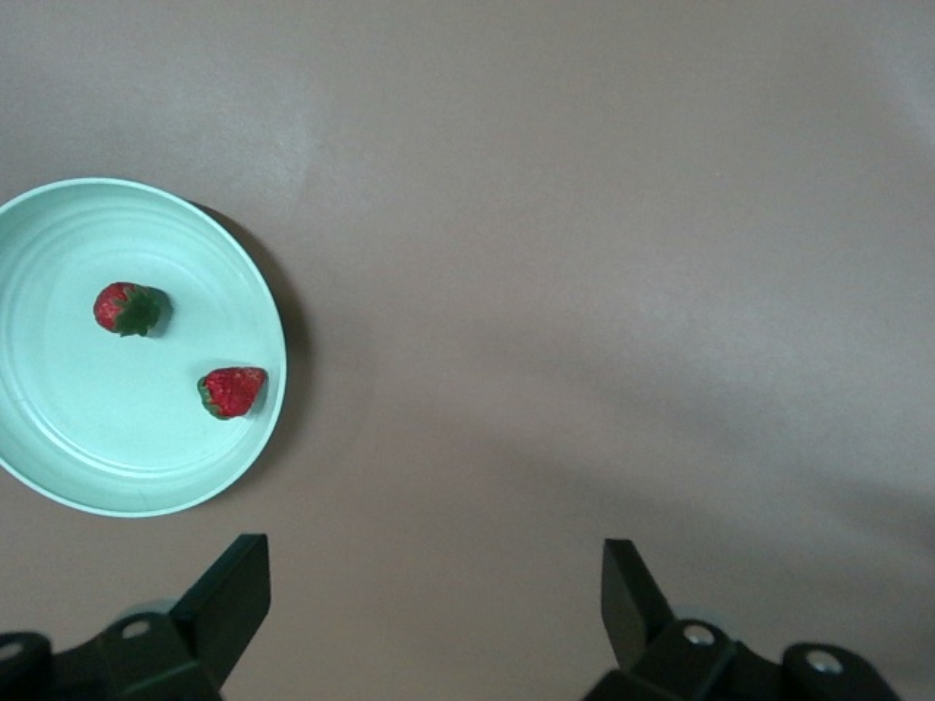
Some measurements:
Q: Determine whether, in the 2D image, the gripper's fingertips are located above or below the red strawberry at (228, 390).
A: below
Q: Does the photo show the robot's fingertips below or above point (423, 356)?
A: below
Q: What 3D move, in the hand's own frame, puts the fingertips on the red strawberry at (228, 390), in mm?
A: 128 mm left, 29 mm up, 160 mm forward
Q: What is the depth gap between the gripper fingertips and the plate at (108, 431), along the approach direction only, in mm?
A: 188 mm
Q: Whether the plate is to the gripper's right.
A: no
